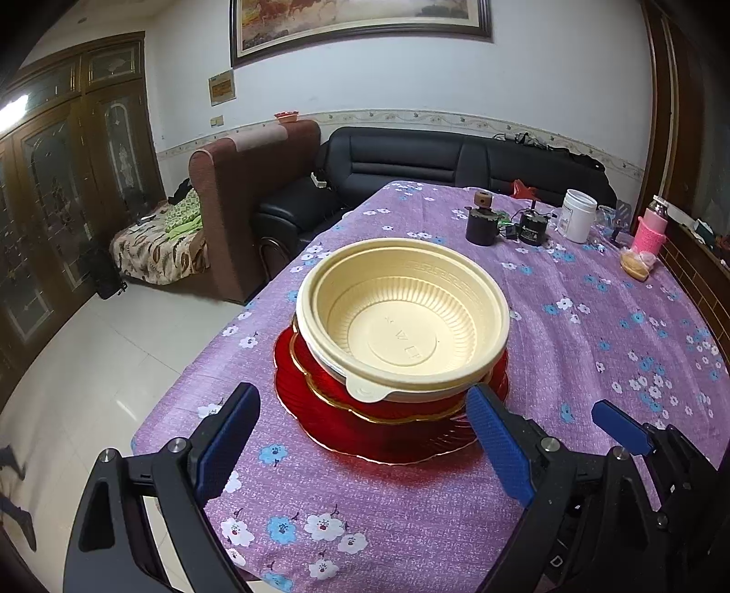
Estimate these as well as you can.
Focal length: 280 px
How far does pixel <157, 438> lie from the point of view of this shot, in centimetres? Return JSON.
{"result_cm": 19.4}
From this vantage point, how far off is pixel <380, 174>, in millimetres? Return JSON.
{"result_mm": 1502}
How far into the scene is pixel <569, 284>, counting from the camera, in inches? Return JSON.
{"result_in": 14.8}
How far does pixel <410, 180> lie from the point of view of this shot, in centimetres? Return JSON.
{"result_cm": 146.2}
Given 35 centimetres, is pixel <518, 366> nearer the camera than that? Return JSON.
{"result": true}
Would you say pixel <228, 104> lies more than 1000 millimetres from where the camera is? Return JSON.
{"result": true}
